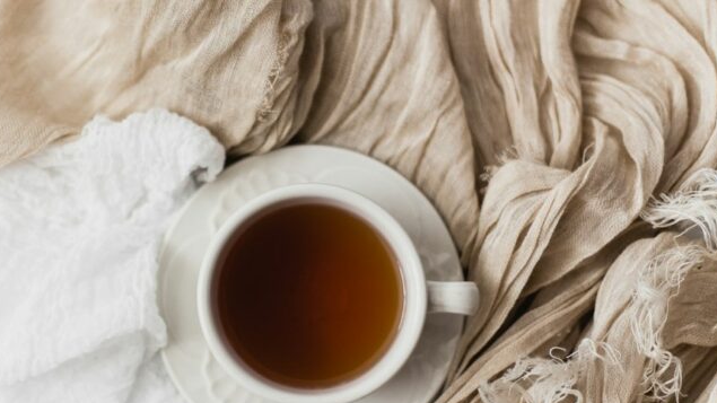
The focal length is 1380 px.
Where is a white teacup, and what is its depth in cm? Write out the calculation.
Pixel: (411, 306)
Endpoints: (197, 304), (477, 292)
Size in the image = sqrt((477 - 197)^2 + (304 - 292)^2) = 280 px
Actual size ≈ 11.5 cm
Depth = focal length * actual size / size in the image = 1380 * 11.5 / 280 = 56.7 cm
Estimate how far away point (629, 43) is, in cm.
61.3
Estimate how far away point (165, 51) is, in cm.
57.8
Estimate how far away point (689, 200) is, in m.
0.591
